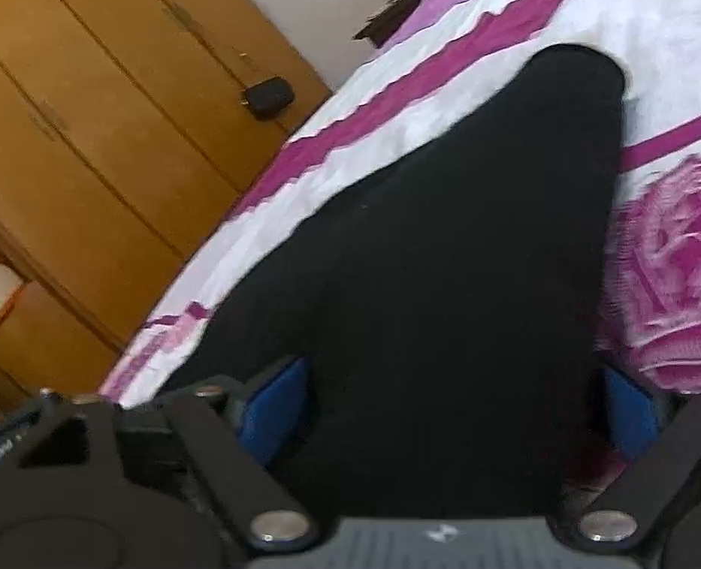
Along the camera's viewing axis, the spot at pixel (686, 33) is 19.9 cm out.
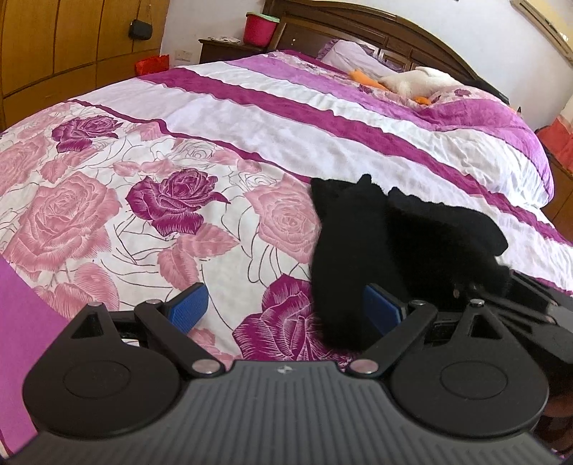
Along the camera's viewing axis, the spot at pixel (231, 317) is 16.9 cm out.
